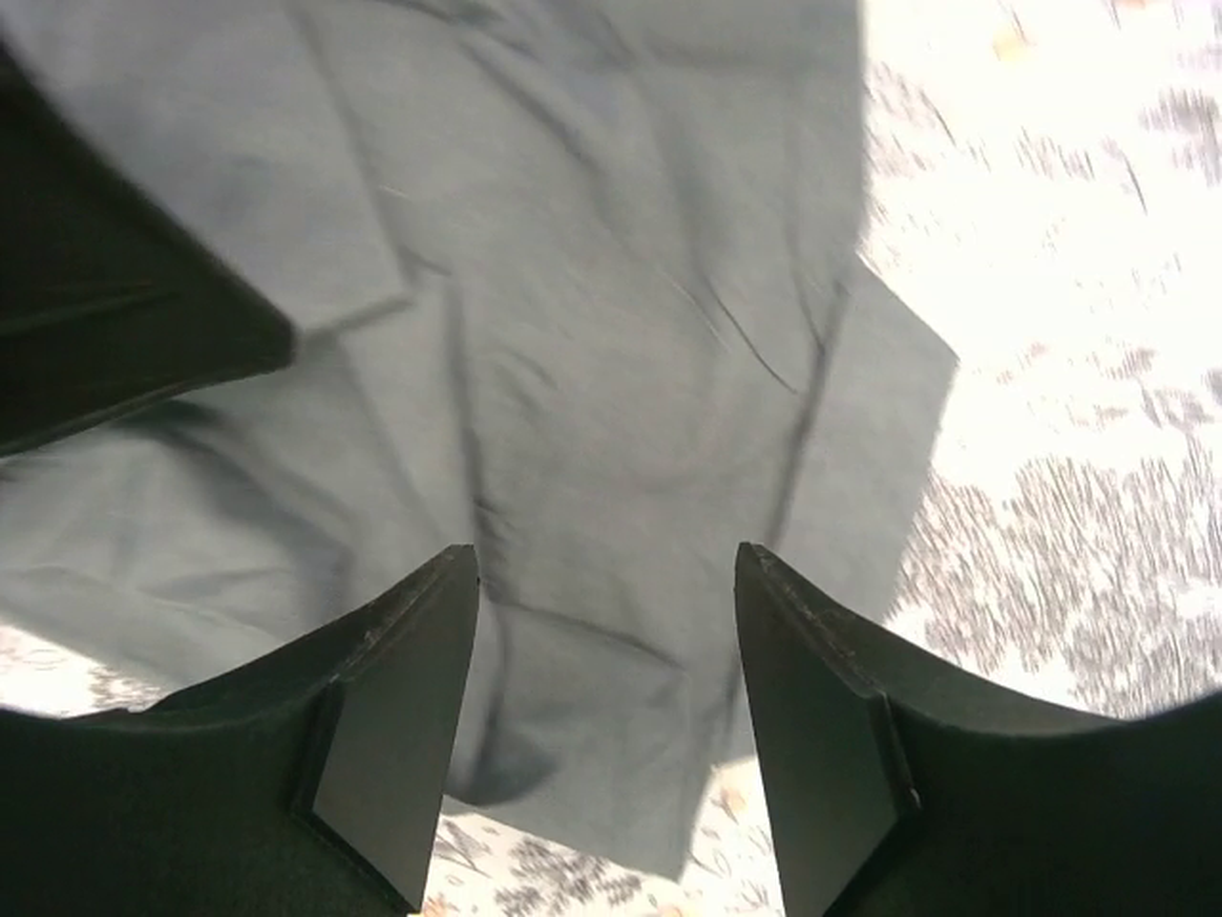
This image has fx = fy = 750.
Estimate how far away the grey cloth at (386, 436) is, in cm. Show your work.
Physical size ≈ 31.1 cm
Opposite edges: (79, 436), (932, 436)
Size in the image = 932 − 79 = 853 px
Distance = focal length × physical size ÷ size in the image = 750 × 31.1 ÷ 853 = 27.3 cm
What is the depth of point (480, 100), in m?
0.256
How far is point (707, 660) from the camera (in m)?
0.267
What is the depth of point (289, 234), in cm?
26.8
